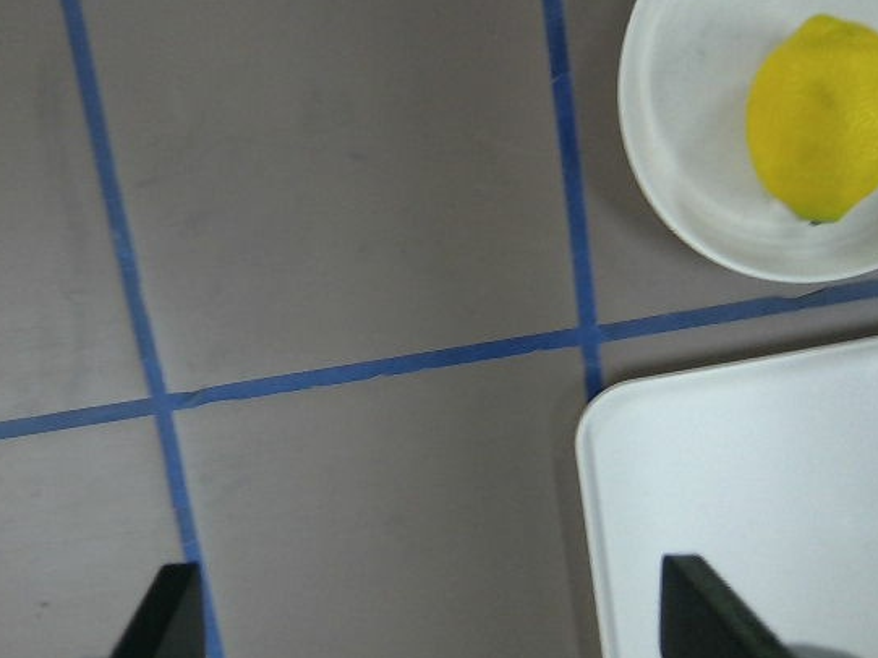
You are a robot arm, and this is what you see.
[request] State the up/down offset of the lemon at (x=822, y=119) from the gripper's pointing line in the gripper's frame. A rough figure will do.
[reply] 122 mm up
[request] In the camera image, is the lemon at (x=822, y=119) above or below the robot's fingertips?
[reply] above
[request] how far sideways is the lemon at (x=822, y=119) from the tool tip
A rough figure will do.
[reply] 185 mm to the right
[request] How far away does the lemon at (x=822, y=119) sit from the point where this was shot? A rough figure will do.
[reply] 330 mm
